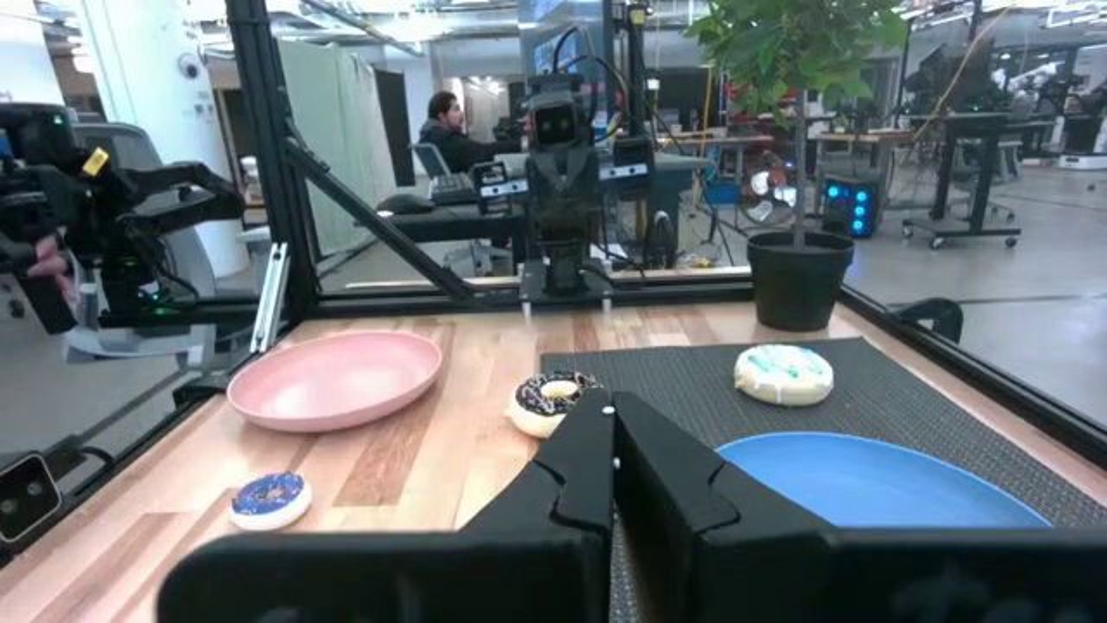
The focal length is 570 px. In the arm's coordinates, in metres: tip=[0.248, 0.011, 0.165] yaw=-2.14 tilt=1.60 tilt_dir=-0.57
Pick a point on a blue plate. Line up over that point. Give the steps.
Blue plate: pixel (867, 483)
Going straight down, the gripper lands: below the picture
Offset right in the picture ≈ 0.194 m
Offset up in the picture ≈ 0.209 m
Picture right, in the arm's axes = (cos(yaw), sin(yaw)) = (cos(-2.14), sin(-2.14)) = (-0.539, -0.842)
Picture up, in the arm's axes = (-sin(yaw), cos(yaw)) = (0.842, -0.539)
Move = offset right · picture right + offset up · picture up = 0.194 · (-0.539, -0.842) + 0.209 · (0.842, -0.539) = (0.071, -0.276) m
Target = tip + move = (0.248, 0.011) + (0.071, -0.276) = (0.319, -0.265) m
Distance to move = √(0.071² + (-0.276)²) = 0.285 m
Lined up already (within 0.02 m)? 0.285 ≥ 0.02, so no
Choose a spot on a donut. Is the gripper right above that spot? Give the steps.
Donut: pixel (547, 395)
Going straight down, the gripper lands: below the picture
Offset right in the picture ≈ -0.015 m
Offset up in the picture ≈ 0.326 m
Picture right, in the arm's axes = (cos(yaw), sin(yaw)) = (cos(-2.14), sin(-2.14)) = (-0.539, -0.842)
Picture up, in the arm's axes = (-sin(yaw), cos(yaw)) = (0.842, -0.539)
Move = offset right · picture right + offset up · picture up = -0.015 · (-0.539, -0.842) + 0.326 · (0.842, -0.539) = (0.283, -0.163) m
Target = tip + move = (0.248, 0.011) + (0.283, -0.163) = (0.531, -0.152) m
Distance to move = √(0.283² + (-0.163)²) = 0.327 m
Lined up (within 0.02 m)? 0.327 ≥ 0.02, so no
